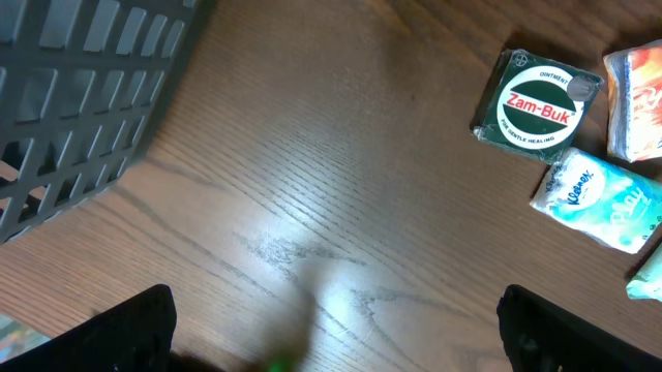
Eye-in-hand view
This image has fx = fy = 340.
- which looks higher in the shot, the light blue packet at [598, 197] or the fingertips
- In the shot, the light blue packet at [598, 197] appears higher than the fingertips.
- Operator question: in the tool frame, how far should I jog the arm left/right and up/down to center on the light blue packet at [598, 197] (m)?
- The gripper should go 0.186 metres to the right and 0.037 metres down.
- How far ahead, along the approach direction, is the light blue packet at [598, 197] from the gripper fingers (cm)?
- Still 13.5 centimetres.
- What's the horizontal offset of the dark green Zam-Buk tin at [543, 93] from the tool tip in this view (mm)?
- 143 millimetres to the right.
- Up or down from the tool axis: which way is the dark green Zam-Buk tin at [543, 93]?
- It's up.
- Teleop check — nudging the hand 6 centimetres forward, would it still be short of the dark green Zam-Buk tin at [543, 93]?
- yes
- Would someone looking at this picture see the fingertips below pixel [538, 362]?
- No.
